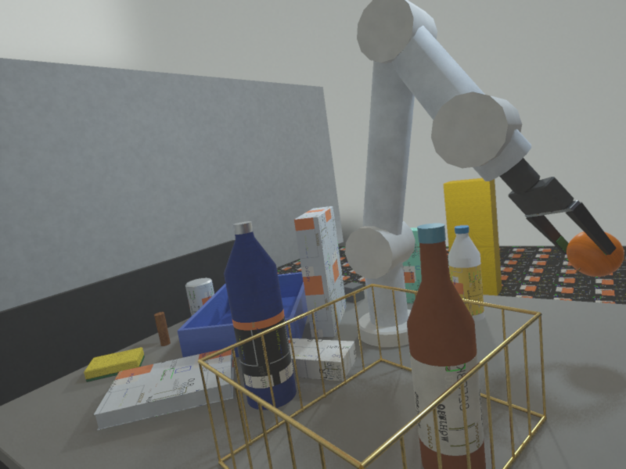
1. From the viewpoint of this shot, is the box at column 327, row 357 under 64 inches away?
Yes.
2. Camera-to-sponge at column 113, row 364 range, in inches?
34.1 inches.
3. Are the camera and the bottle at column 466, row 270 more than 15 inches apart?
Yes.
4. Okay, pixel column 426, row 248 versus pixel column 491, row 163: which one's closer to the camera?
Pixel column 426, row 248.
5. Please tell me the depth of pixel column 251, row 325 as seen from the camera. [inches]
25.1 inches.
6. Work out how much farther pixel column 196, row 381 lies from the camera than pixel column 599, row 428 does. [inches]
8.4 inches.
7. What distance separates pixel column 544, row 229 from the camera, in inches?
26.2 inches.
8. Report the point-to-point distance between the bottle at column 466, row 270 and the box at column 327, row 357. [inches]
14.4 inches.
